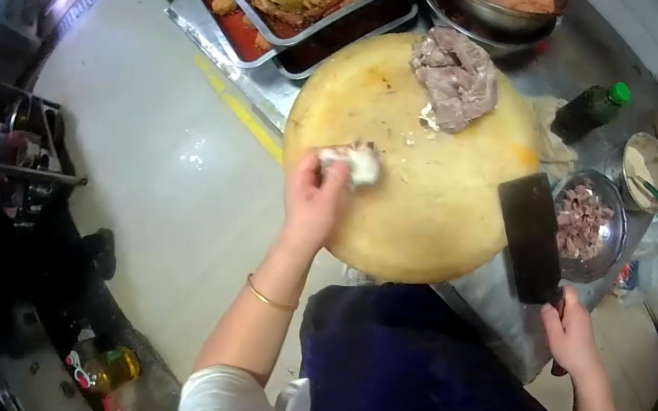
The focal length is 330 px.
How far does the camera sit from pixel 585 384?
10.42 inches

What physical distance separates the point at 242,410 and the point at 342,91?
46.3 cm

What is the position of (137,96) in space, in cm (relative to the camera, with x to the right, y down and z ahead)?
(-88.9, -50.2, 127.8)

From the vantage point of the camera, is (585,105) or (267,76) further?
(267,76)

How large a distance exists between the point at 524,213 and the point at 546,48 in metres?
0.374

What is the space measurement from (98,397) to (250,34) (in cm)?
168.8

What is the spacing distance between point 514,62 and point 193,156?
1.312 m

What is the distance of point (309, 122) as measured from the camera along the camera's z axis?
1.667 feet

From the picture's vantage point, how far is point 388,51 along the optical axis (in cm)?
51.4

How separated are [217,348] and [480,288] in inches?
16.65

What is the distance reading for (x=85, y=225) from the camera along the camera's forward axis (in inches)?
56.51

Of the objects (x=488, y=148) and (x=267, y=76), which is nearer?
(x=488, y=148)

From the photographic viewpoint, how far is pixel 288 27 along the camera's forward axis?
470mm

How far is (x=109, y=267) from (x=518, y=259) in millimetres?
1730

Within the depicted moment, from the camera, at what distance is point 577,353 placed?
0.967ft

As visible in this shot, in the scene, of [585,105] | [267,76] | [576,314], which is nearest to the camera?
[576,314]

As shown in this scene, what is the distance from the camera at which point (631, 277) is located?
69.4cm

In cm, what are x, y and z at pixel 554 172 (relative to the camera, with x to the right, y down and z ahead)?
(40.6, -6.3, 49.5)

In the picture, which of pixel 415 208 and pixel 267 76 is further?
pixel 267 76

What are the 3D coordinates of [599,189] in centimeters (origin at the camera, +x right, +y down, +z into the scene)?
(50.5, -3.6, 46.6)

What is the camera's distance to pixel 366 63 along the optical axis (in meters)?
0.511

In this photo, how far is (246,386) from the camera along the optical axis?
11.45 inches

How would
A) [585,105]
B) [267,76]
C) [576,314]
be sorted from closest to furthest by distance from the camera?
1. [576,314]
2. [585,105]
3. [267,76]
